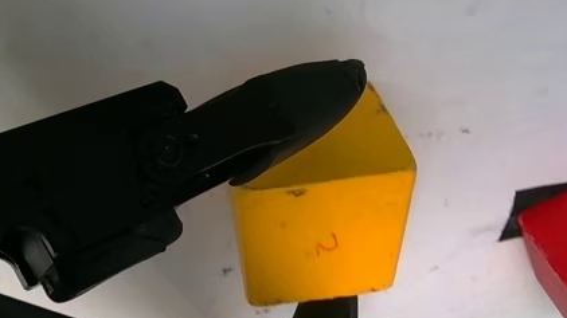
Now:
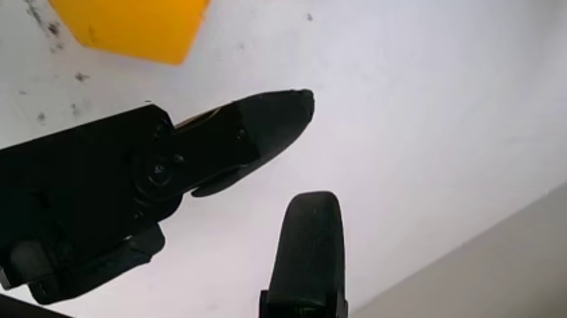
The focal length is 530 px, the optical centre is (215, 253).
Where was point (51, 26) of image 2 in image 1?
hidden
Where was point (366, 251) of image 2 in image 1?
out of view
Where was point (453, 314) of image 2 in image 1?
out of view
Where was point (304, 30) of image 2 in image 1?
out of view
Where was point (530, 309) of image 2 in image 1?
out of view
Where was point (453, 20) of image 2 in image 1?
out of view
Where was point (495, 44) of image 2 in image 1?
out of view
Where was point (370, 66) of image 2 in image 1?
out of view
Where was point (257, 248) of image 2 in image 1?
out of view
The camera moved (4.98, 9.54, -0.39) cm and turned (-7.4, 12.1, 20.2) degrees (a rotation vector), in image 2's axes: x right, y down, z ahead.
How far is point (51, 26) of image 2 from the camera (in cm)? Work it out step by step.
Match in image 1: hidden, so can't triangulate
Depth ≈ 24.6 cm
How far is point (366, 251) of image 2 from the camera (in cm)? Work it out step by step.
Match in image 1: out of view, so can't triangulate
Depth ≈ 61.3 cm
